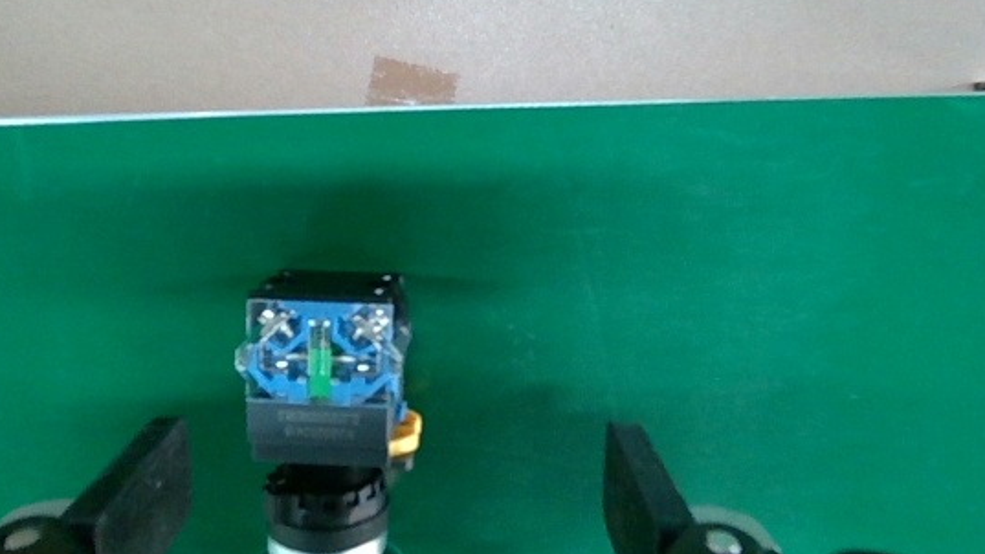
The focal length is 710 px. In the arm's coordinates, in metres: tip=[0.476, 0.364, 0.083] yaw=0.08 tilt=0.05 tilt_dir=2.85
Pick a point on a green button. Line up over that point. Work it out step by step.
Green button: pixel (320, 437)
Spot straight below the gripper: (403, 441)
Error right in the picture ≈ -0.015 m
Error up in the picture ≈ 0.008 m
Picture right, in the arm's axes = (cos(yaw), sin(yaw)) = (cos(0.08), sin(0.08)) = (0.997, 0.080)
Picture up, in the arm's axes = (-sin(yaw), cos(yaw)) = (-0.080, 0.997)
Move = error right × picture right + error up × picture up = -0.015 × (0.997, 0.080) + 0.008 × (-0.080, 0.997) = (-0.016, 0.007) m
Goal = tip + move = (0.476, 0.364) + (-0.016, 0.007) = (0.460, 0.371) m
Distance to move = √((-0.016)² + 0.007²) = 0.017 m
Lined up already (within 0.02 m)? 0.017 < 0.02, so yes
